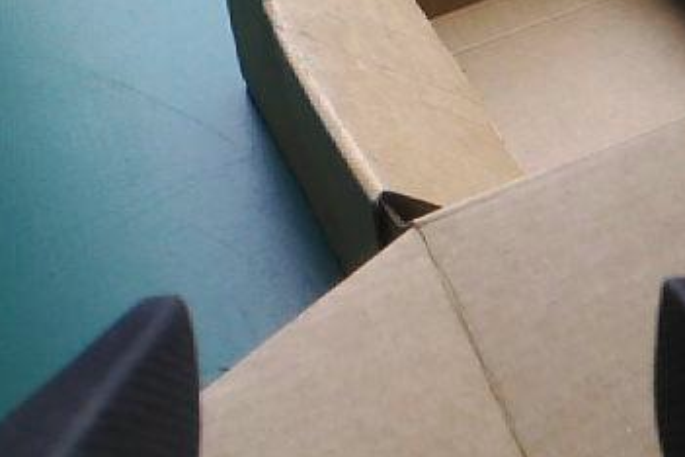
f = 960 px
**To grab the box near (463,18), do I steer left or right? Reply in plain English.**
Pretty sure it's right.

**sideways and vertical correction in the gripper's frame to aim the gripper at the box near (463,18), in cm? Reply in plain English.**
It's 2.7 cm to the right and 6.1 cm down.

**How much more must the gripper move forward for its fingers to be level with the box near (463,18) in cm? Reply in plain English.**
Something like 37.1 cm.

